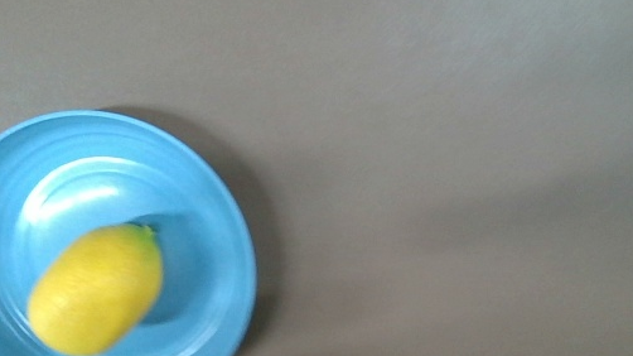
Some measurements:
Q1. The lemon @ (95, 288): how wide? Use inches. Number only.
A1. 2.2

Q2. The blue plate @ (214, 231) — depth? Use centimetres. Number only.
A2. 30.3

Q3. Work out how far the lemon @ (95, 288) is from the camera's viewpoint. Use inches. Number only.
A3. 10.3

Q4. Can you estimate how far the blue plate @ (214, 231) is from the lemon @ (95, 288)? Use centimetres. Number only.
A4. 7.5

